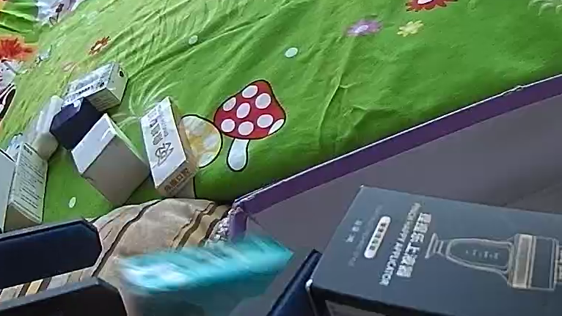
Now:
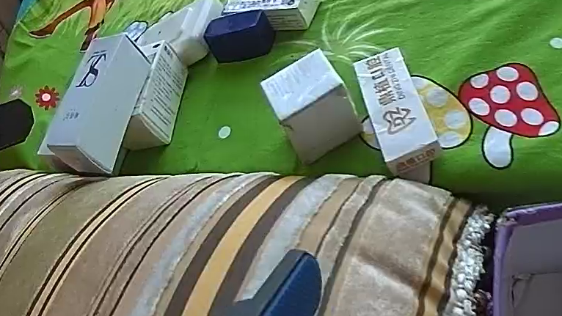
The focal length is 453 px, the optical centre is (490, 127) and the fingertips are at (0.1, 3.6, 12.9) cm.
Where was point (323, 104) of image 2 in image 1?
[106, 154]
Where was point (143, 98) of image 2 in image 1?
[13, 190]
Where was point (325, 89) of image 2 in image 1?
[105, 142]
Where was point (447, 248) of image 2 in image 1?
[194, 241]
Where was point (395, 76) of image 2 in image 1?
[163, 120]
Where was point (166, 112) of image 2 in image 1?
[33, 198]
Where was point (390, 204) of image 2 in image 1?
[151, 215]
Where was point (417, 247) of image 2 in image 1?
[163, 242]
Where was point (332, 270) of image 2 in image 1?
[98, 266]
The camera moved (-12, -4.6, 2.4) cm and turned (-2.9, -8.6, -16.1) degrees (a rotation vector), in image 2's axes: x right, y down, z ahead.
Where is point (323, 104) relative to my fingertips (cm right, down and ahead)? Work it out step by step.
Match in image 1: (106, 154)
Lens distortion: too large to triangulate
Estimated depth ≈ 22.2 cm
Right of the camera ≈ -8.6 cm
Down from the camera ≈ -1.2 cm
From the fingertips = (right, down, depth) - fingertips = (-8.6, -1.2, 22.2) - (0.1, 3.6, 12.9) = (-8.7, -4.8, 9.3) cm
Would the fingertips close on that exact spot? no
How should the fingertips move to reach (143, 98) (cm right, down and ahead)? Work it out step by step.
Match in image 1: (13, 190)
Lens distortion: too large to triangulate
Estimated depth ≈ 23.6 cm
Right of the camera ≈ -23.2 cm
Down from the camera ≈ -1.9 cm
From the fingertips = (right, down, depth) - fingertips = (-23.2, -1.9, 23.6) - (0.1, 3.6, 12.9) = (-23.3, -5.5, 10.7) cm
Would the fingertips close on that exact spot? no
